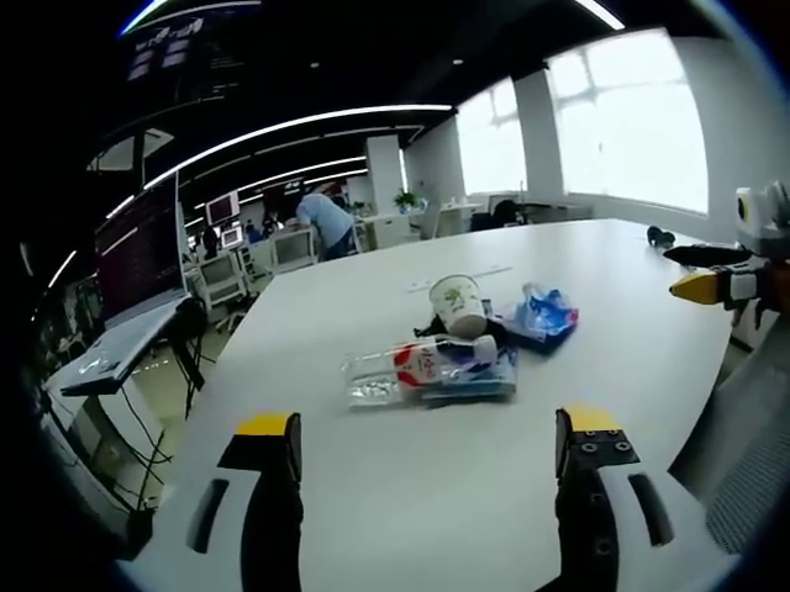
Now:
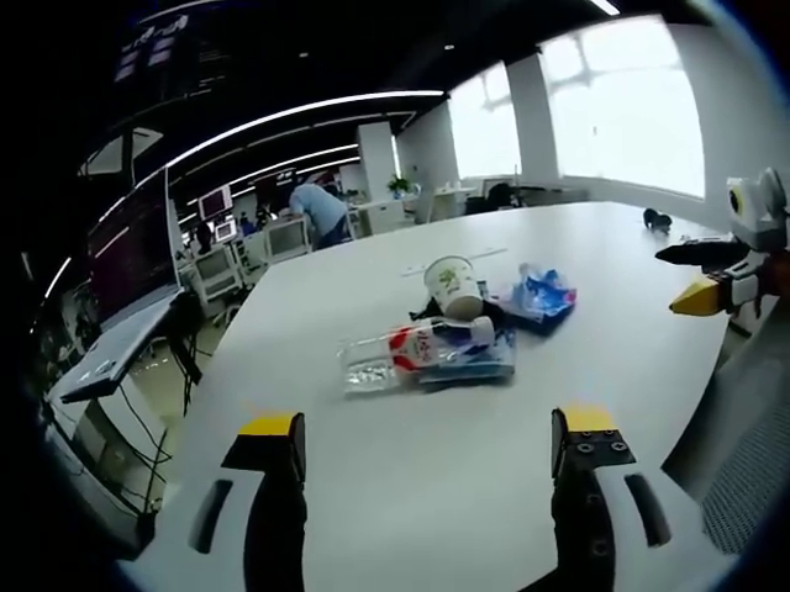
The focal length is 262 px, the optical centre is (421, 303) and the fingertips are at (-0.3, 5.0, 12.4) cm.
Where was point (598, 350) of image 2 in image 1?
[599, 369]
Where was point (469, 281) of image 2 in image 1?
[474, 300]
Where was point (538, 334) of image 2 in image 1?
[540, 353]
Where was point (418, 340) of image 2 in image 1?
[422, 357]
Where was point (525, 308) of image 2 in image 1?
[527, 328]
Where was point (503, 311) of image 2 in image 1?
[506, 330]
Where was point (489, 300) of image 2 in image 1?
[493, 319]
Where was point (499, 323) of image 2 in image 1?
[502, 342]
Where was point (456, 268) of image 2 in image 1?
[460, 286]
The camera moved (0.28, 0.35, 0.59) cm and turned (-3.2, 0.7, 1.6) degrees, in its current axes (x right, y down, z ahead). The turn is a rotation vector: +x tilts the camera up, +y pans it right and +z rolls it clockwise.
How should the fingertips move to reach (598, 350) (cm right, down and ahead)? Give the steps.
Match in image 1: (599, 369)
Lens distortion: too large to triangulate
Depth by eye: about 27.0 cm
Right of the camera: about 22.1 cm
Down from the camera: about 5.9 cm
Offset = (right, down, depth) - fingertips = (22.1, 5.9, 27.0) - (-0.3, 5.0, 12.4) = (22.4, 0.9, 14.6) cm
If I closed now, would that point be between the fingertips? no
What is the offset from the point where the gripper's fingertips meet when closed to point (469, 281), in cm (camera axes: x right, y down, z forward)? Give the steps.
Match in image 1: (474, 300)
Lens distortion: small
Corrected for the turn = (474, 300) rotated by (3.2, -0.7, -1.6) degrees = (470, 284)
Disparity in y = 284 - 281 = 3 px, too small to triangulate
Depth by eye: about 34.3 cm
Right of the camera = (x - centre x) * depth / focal length = (469 - 421) * 34.3 / 262 = 6.3 cm
Down from the camera = (y - centre y) * depth / focal length = (281 - 303) * 34.3 / 262 = -2.9 cm
Offset = (right, down, depth) - fingertips = (6.3, -2.9, 34.3) - (-0.3, 5.0, 12.4) = (6.6, -7.9, 21.9) cm
If I closed now, would that point be between the fingertips? no
